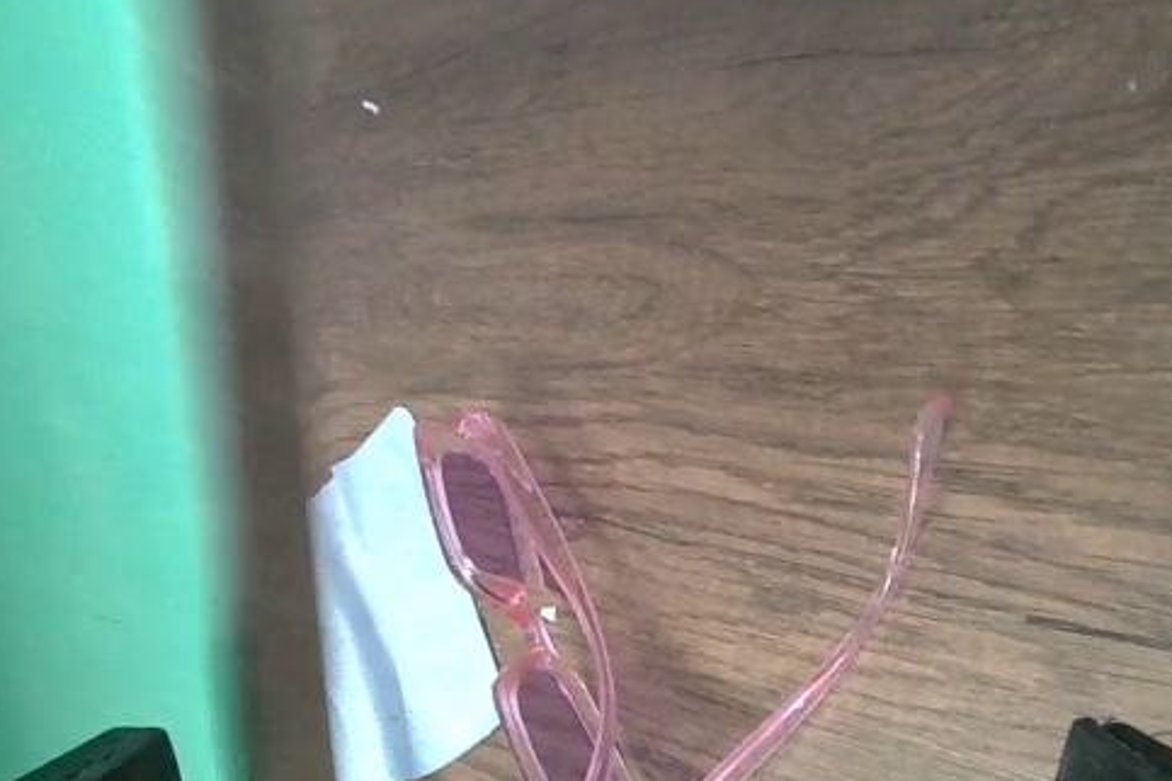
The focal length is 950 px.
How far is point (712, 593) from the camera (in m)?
0.266
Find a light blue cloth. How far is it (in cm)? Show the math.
Location: (404, 643)
Endpoints: (386, 421), (421, 776)
Span in pixels = sqrt((421 - 386)^2 + (776 - 421)^2) = 357 px
Actual span: about 13.8 cm
Distance from the camera = focal length * actual span / span in pixels = 950 * 13.8 / 357 = 36.7 cm
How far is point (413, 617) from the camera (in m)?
0.361
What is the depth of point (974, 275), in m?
0.223
